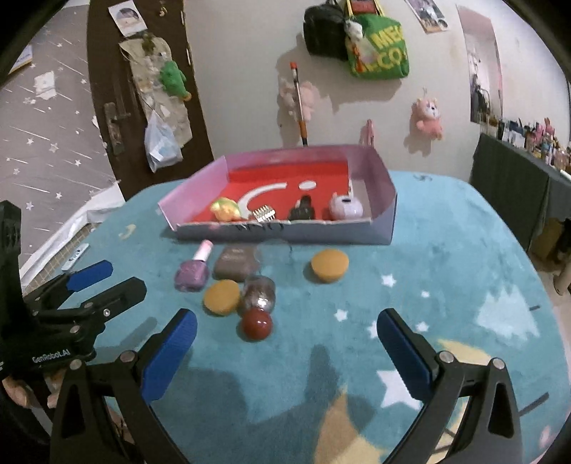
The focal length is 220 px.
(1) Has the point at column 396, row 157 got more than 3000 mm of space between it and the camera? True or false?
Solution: false
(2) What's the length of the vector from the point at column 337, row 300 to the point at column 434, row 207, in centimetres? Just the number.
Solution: 24
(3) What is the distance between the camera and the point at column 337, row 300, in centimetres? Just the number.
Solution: 19
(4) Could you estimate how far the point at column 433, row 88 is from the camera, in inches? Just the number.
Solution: 31
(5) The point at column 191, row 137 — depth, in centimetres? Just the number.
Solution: 116
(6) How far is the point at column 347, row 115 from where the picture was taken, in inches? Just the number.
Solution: 42
